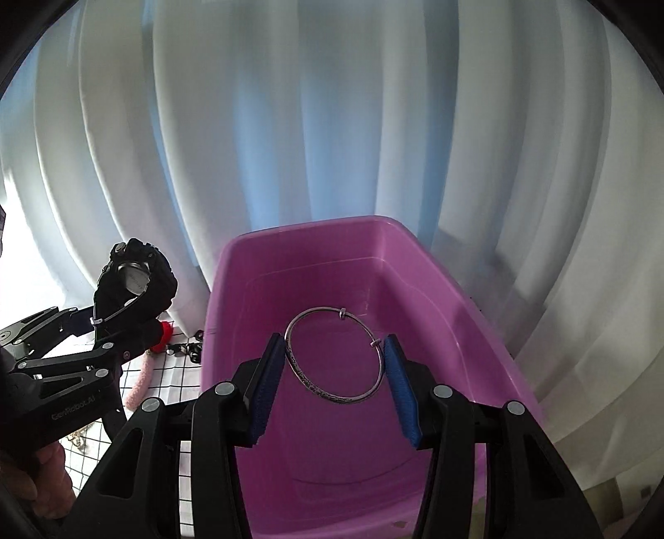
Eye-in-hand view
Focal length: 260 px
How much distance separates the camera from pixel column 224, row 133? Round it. About 0.26 meters.
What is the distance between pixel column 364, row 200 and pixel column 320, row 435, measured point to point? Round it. About 0.35 meters.
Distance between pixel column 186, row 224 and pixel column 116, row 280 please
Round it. About 0.19 meters.
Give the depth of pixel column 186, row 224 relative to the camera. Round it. About 0.30 meters.
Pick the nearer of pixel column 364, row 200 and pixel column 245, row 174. Pixel column 245, row 174.
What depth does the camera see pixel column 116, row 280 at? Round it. About 0.13 meters.
